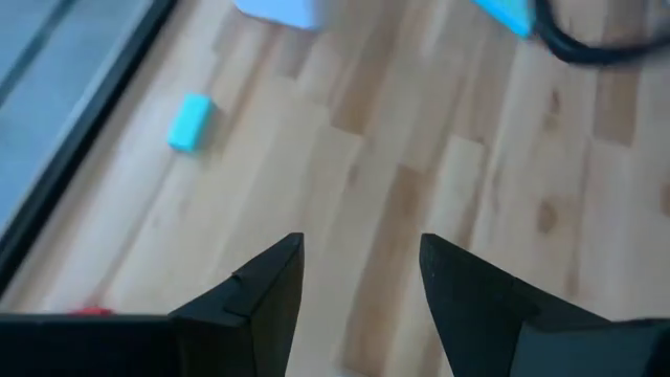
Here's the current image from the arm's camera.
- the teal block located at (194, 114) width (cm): 3.1
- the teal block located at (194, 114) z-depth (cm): 35.9
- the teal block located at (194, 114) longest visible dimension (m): 0.065
